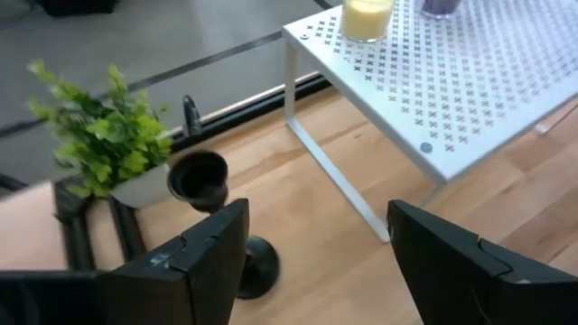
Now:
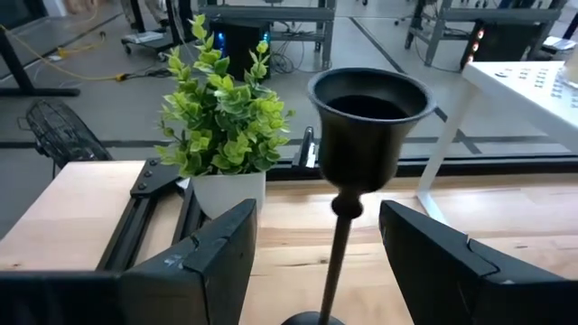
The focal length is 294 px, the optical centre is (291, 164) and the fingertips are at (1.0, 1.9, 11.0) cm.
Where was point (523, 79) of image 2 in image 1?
[319, 37]
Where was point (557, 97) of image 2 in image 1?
[337, 51]
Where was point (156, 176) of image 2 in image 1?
[73, 196]
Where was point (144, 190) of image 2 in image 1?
[69, 212]
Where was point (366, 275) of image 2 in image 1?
[266, 199]
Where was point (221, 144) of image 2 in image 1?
[120, 159]
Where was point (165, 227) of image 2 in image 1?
[104, 228]
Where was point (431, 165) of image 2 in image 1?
[288, 96]
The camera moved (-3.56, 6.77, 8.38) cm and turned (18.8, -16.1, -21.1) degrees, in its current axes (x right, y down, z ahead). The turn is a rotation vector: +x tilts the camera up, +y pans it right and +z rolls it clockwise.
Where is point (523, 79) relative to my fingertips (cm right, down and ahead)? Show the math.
In image 1: (319, 37)
Lens distortion: small
Corrected for the turn = (319, 37) rotated by (-18.8, 16.1, 21.1) degrees = (428, 167)
Disparity in x = 428 - 523 = -95 px
Pixels from centre = 428 - 291 = 137 px
Depth = (focal length × move right - pixels from centre × move ahead) / disparity = (294 × (-3.56) - 137 × 8.38) / (-95) = (-1046.64 - 1148.06) / (-95) = -2194.7 / (-95) = 23.1 cm
Right of the camera ≈ 18.5 cm
Down from the camera ≈ -6.8 cm
From the fingertips = (right, down, depth) - fingertips = (18.5, -6.8, 23.1) - (1.0, 1.9, 11.0) = (17.5, -8.7, 12.1) cm
Is that point where the fingertips would close? no
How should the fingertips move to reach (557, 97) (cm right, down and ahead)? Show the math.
In image 1: (337, 51)
Lens distortion: small
Corrected for the turn = (337, 51) rotated by (-18.8, 16.1, 21.1) degrees = (444, 185)
Disparity in x = 444 - 557 = -113 px
Pixels from centre = 444 - 291 = 153 px
Depth = (focal length × move right - pixels from centre × move ahead) / disparity = (294 × (-3.56) - 153 × 8.38) / (-113) = (-1046.64 - 1282.14) / (-113) = -2328.78 / (-113) = 20.6 cm
Right of the camera ≈ 19.0 cm
Down from the camera ≈ -4.8 cm
From the fingertips = (right, down, depth) - fingertips = (19.0, -4.8, 20.6) - (1.0, 1.9, 11.0) = (18.0, -6.7, 9.6) cm
Is that point where the fingertips would close? no
